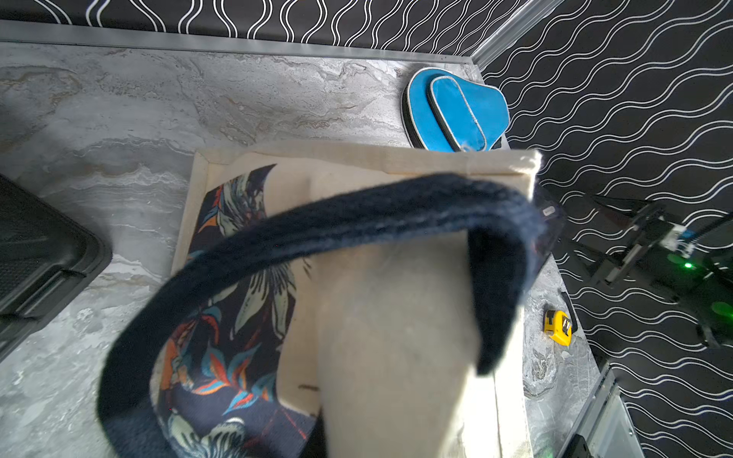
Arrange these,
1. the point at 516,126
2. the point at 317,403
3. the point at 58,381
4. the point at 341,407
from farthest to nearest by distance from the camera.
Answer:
the point at 516,126, the point at 58,381, the point at 317,403, the point at 341,407

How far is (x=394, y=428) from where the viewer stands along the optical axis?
0.187 ft

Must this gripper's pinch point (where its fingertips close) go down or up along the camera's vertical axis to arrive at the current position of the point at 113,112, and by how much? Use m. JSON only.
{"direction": "up", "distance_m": 0.148}

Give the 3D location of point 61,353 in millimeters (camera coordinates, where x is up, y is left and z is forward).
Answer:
(-99, 235, 199)

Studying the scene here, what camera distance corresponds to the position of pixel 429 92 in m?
0.44

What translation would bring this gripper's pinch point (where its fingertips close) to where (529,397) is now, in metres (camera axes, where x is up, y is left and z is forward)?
(-0.237, -0.290, 0.346)

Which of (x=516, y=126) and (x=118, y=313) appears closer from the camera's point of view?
(x=118, y=313)

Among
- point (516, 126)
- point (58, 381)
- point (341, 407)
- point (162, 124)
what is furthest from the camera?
point (516, 126)

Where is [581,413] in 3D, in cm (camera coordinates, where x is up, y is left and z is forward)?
(-35.3, -42.7, 49.6)

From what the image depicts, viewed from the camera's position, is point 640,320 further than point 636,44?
Yes

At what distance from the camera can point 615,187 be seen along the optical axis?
0.50 metres

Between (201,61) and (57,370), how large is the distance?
12.10 inches

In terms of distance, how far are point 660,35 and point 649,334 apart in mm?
513

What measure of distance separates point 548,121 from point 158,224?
72.7cm

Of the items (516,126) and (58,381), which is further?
(516,126)

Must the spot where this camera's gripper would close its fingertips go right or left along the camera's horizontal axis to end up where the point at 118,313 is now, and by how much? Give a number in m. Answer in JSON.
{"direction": "left", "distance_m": 0.209}

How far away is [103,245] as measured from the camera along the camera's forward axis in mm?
201

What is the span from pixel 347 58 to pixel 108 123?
1.099ft

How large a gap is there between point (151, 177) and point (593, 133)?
2.407 feet

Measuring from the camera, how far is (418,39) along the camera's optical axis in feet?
1.64

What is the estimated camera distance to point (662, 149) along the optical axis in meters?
0.44

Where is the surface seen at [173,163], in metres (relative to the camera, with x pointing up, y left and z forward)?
(0.054, 0.195, 0.265)

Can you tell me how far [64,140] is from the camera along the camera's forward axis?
0.749 ft

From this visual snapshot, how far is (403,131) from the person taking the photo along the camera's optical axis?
442 mm

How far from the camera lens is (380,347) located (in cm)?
6.6

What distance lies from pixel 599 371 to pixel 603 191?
36.9 centimetres

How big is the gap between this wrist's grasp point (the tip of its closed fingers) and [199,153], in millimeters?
246
